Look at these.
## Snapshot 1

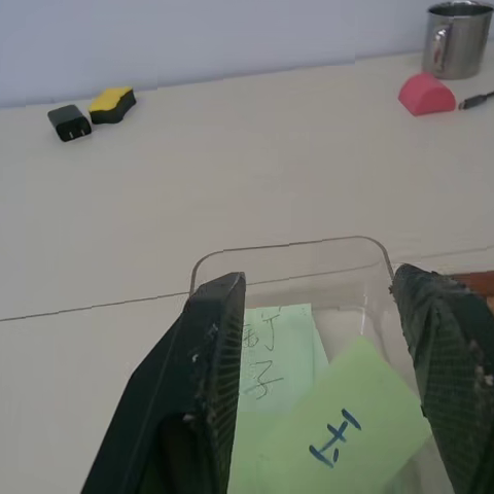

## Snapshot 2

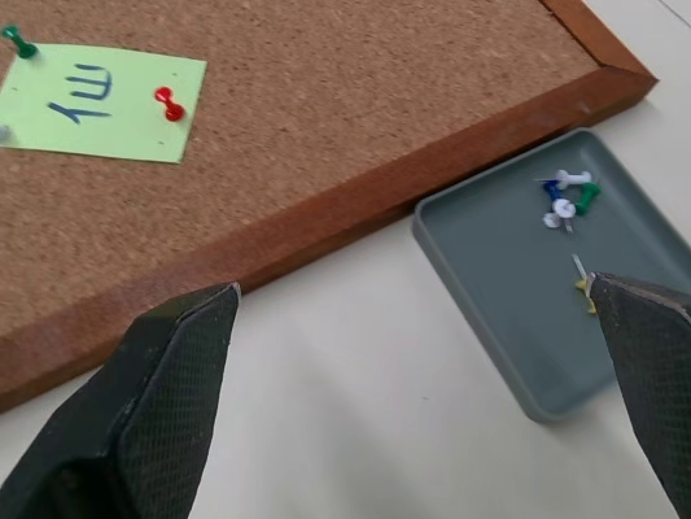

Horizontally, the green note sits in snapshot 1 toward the right.
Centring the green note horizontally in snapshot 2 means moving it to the right.
